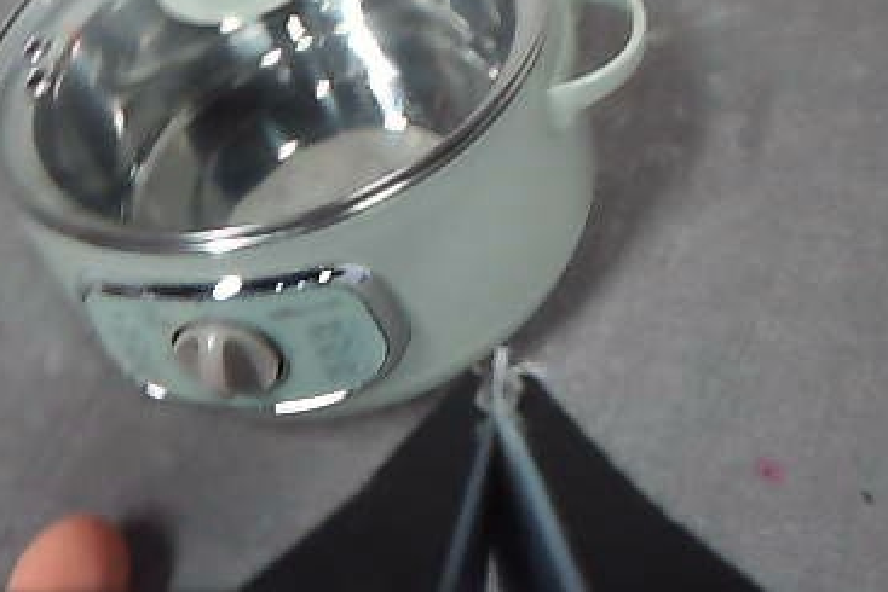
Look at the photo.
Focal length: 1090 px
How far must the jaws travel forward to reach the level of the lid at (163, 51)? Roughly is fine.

about 40 cm

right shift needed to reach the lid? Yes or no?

no

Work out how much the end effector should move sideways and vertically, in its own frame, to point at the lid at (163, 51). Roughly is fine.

left 16 cm and down 6 cm

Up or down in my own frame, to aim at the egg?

down

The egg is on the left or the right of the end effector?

left

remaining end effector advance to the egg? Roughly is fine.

about 22 cm

